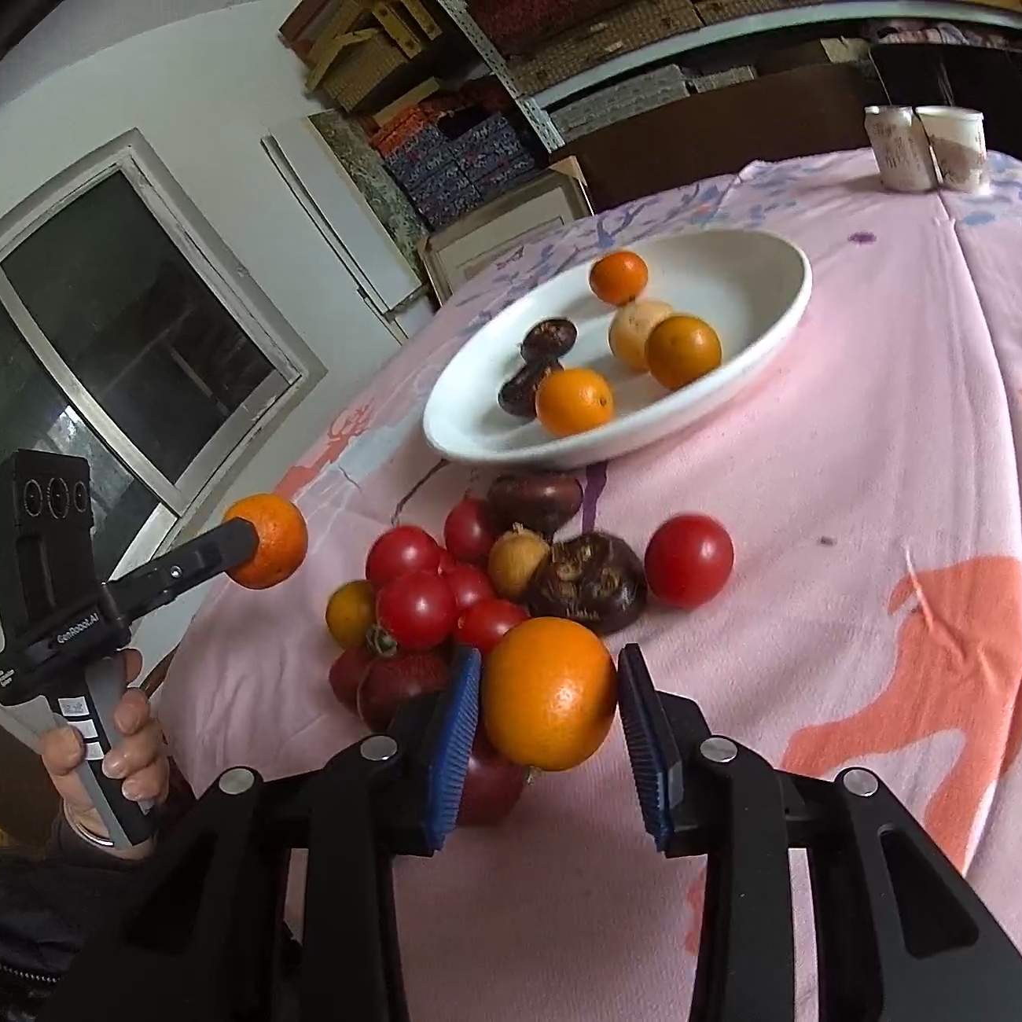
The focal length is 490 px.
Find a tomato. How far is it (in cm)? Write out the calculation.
Position in the image: (689, 558)
Edge pixels: (667, 602), (710, 517)
Span in pixels = √((710 − 667)² + (602 − 517)²) = 95 px
Physical span ≈ 3.0 cm
Distance = focal length × physical span / span in pixels = 490 × 3.0 / 95 = 15.5 cm
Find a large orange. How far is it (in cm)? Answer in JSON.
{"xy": [549, 679], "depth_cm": 11.1}
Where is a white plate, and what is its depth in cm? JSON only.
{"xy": [745, 281], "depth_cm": 26.4}
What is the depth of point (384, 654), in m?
0.160
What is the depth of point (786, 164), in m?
0.457
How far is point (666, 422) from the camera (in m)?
0.188
